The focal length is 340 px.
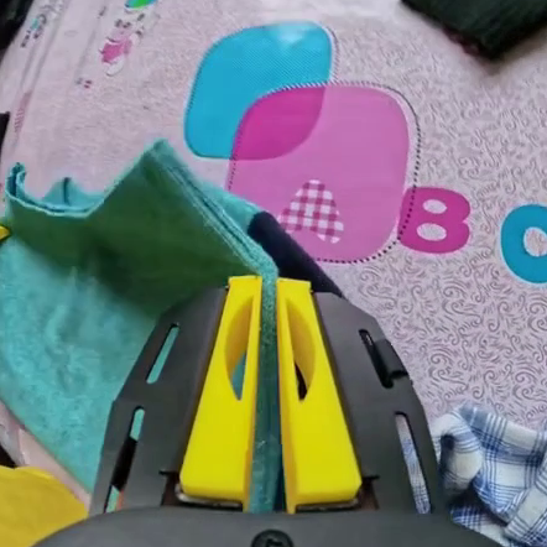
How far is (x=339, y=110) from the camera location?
7.47 inches

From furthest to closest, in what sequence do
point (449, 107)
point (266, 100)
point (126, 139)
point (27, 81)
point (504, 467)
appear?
point (27, 81), point (126, 139), point (266, 100), point (449, 107), point (504, 467)

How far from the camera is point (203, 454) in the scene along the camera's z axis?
0.063 metres

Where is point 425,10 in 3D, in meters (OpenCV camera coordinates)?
(0.091, -0.156, 0.161)

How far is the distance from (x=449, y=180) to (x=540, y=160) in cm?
4.9

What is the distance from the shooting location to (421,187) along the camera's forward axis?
6.54 inches

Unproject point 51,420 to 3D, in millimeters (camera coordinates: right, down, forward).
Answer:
(-196, 130, 254)

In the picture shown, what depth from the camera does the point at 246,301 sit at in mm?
104

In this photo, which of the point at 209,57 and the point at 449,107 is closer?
the point at 449,107

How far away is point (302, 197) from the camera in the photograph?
197mm

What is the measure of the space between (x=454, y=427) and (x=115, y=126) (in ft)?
1.120

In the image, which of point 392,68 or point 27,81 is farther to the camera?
point 27,81

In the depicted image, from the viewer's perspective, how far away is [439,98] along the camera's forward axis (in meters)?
0.163

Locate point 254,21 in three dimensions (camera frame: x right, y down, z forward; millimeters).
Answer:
(-13, -192, 225)

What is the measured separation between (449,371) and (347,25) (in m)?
0.215

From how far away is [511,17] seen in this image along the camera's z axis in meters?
0.130

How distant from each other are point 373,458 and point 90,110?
39.0 cm

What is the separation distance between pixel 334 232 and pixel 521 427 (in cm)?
13.4

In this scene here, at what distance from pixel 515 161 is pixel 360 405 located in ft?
0.490

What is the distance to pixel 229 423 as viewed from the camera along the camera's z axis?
69 millimetres

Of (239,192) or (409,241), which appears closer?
(409,241)

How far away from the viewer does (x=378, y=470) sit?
0.198ft

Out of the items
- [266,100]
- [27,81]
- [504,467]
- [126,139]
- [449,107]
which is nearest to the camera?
[504,467]
